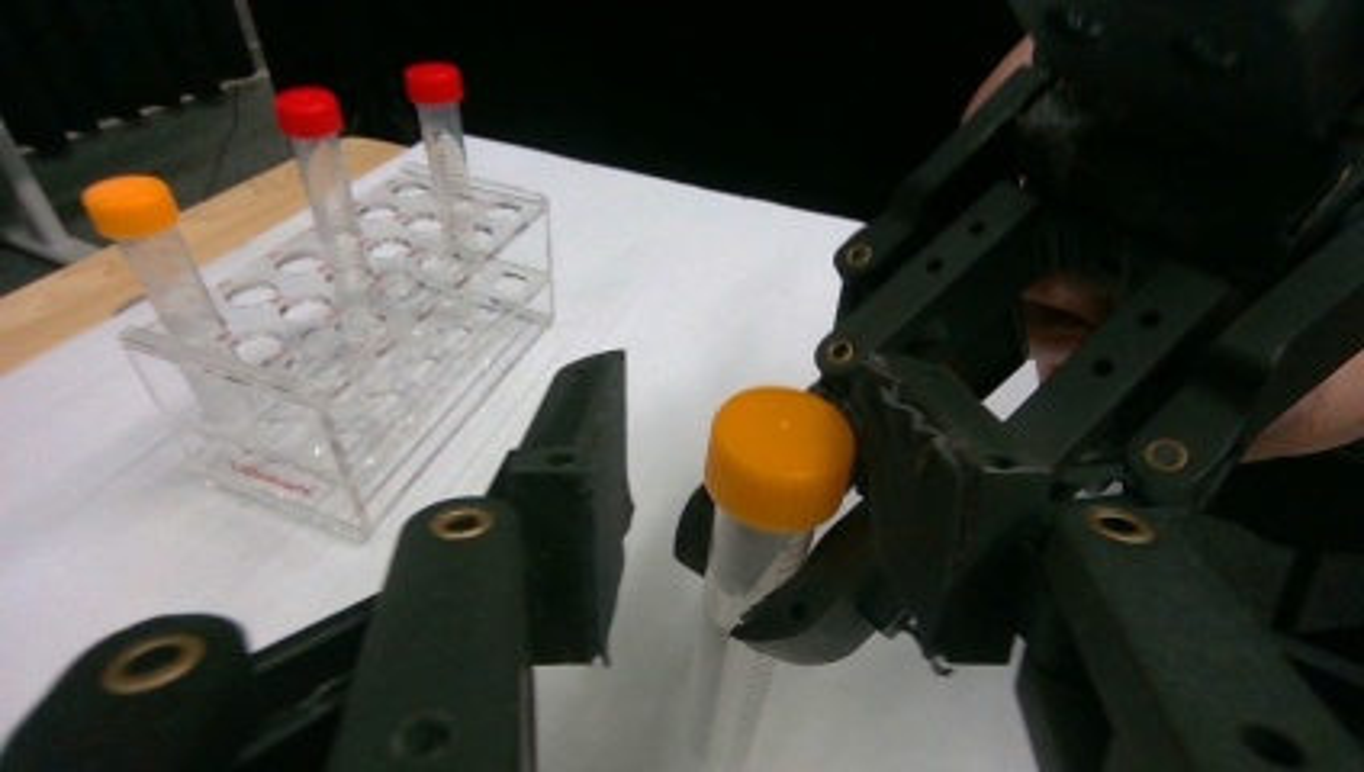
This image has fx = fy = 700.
The smooth round orange cap @ [780, 458] has a width of 20 mm.
From the lens, the smooth round orange cap @ [780, 458] is about 99 mm away.
